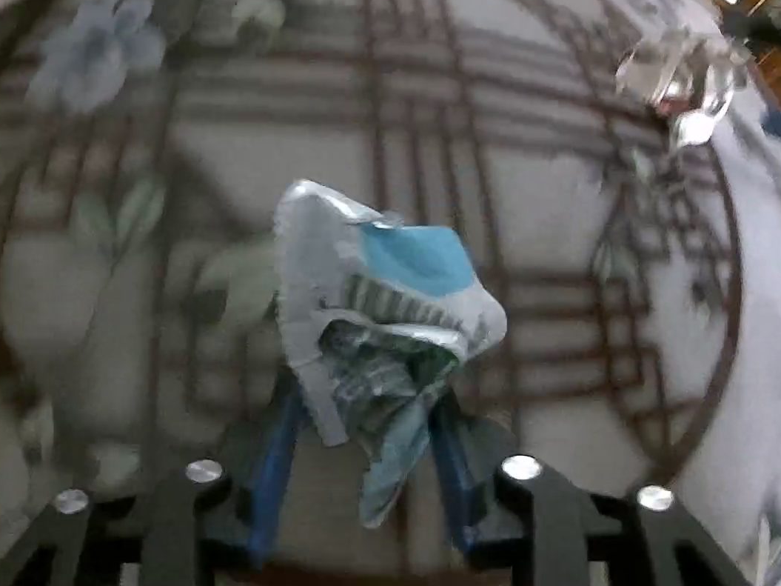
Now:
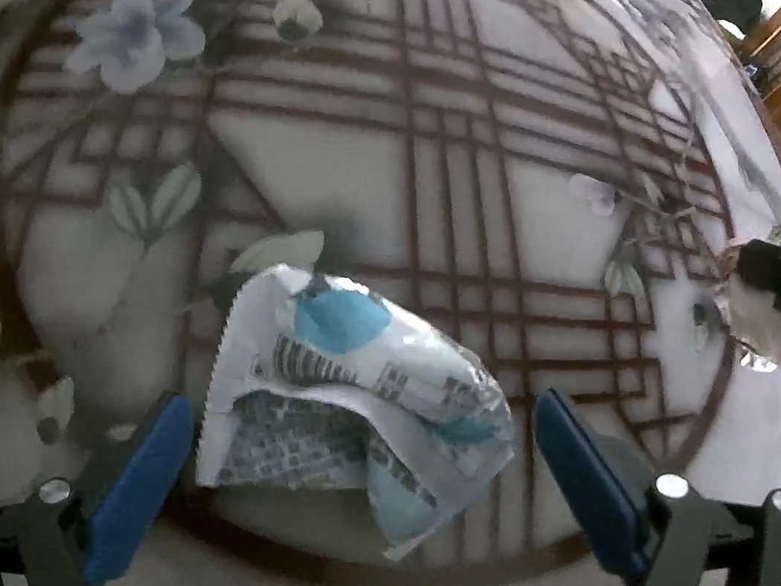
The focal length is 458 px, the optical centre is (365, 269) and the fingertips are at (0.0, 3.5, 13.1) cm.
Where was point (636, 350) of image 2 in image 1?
[630, 336]
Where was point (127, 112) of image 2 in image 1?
[90, 130]
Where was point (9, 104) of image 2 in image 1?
out of view
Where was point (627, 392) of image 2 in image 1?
[622, 382]
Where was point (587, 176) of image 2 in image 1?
[571, 157]
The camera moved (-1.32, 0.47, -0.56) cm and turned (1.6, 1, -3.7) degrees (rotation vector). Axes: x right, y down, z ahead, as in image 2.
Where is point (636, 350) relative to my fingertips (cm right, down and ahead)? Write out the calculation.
Match in image 1: (630, 336)
Lens distortion: too large to triangulate
Depth ≈ 17.7 cm
Right of the camera ≈ 12.1 cm
Down from the camera ≈ 3.6 cm
Offset = (right, down, depth) - fingertips = (12.1, 3.6, 17.7) - (0.0, 3.5, 13.1) = (12.1, 0.1, 4.6) cm
Would closing now pinch that exact spot? no
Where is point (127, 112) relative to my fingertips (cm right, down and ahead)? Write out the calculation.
Match in image 1: (90, 130)
Lens distortion: too large to triangulate
Depth ≈ 15.9 cm
Right of the camera ≈ -9.6 cm
Down from the camera ≈ -6.3 cm
Offset = (right, down, depth) - fingertips = (-9.6, -6.3, 15.9) - (0.0, 3.5, 13.1) = (-9.6, -9.8, 2.8) cm
Would closing now pinch that exact spot? no
